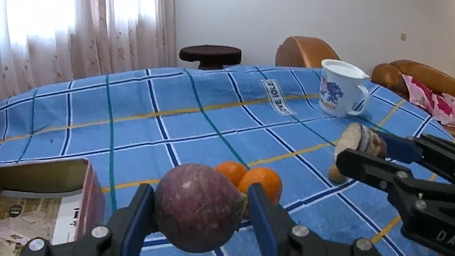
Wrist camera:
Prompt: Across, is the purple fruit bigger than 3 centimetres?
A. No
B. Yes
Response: B

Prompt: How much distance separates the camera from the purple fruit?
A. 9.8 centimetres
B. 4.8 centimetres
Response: A

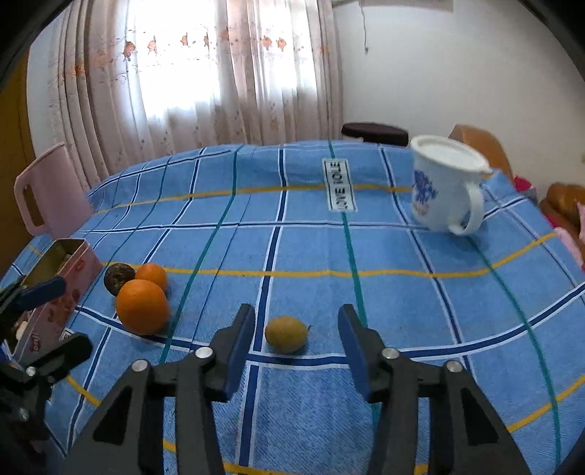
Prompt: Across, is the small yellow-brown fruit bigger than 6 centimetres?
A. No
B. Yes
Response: A

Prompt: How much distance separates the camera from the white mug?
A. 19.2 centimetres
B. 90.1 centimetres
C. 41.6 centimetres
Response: A

